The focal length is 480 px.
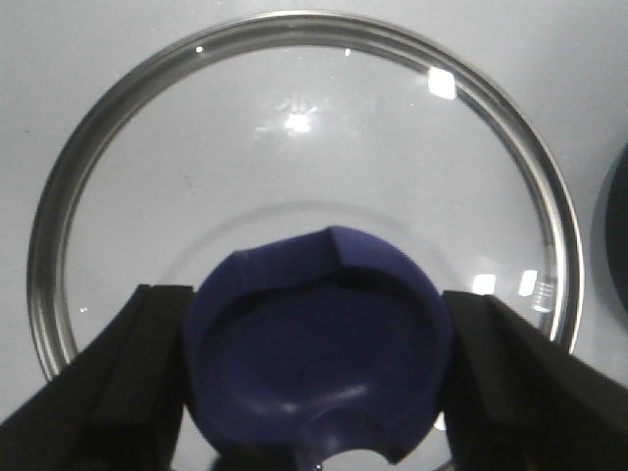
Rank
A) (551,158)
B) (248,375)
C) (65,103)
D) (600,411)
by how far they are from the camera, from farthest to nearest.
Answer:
(65,103)
(551,158)
(248,375)
(600,411)

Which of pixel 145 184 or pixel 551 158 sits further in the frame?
pixel 145 184

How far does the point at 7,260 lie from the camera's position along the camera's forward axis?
0.768ft

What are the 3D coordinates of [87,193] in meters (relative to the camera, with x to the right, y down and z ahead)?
(-0.110, -0.010, 0.234)

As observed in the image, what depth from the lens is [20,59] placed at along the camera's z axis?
23.3cm

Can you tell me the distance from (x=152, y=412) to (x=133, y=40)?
0.206 meters

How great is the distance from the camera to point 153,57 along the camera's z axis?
0.622 ft

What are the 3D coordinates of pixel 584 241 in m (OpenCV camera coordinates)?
(0.133, 0.014, 0.239)

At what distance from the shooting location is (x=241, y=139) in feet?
0.772

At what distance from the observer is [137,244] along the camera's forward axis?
0.770ft

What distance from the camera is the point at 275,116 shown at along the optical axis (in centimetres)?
23.6

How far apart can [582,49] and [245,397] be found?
235 mm

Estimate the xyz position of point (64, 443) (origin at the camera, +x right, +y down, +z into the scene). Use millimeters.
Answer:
(-35, 32, 68)

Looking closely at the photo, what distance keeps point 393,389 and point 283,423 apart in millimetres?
22

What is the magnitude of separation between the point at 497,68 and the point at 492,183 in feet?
0.184

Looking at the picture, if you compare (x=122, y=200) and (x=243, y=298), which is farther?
(x=122, y=200)

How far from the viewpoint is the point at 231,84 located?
0.771 feet

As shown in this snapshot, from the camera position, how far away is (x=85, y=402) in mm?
74

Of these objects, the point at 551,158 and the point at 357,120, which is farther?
the point at 357,120

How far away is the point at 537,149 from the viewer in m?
0.201

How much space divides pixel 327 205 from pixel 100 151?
104mm

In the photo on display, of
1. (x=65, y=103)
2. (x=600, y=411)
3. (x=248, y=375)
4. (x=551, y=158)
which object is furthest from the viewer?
(x=65, y=103)
